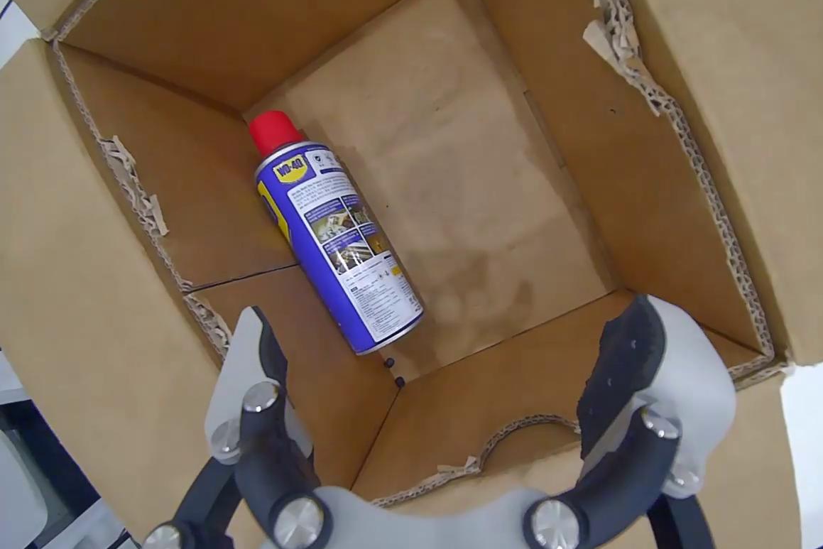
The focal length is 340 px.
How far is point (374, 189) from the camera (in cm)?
29.1
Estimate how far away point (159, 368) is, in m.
0.17
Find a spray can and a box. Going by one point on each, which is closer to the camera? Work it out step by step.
Spray can: at (334, 243), depth ≈ 23.9 cm
Box: at (639, 107), depth ≈ 13.3 cm
Depths: 13.3 < 23.9
Answer: box
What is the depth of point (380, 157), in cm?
28.4
